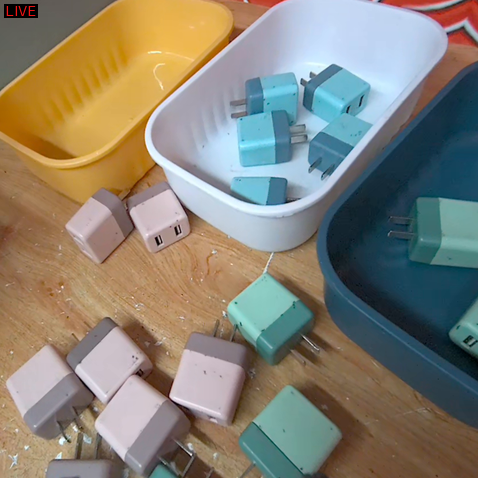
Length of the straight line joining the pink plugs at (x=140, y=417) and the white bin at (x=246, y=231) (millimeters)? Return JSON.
{"estimate_mm": 142}

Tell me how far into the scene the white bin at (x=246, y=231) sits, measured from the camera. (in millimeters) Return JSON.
{"estimate_mm": 287}

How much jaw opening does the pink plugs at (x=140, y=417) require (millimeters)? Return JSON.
{"estimate_mm": 47}

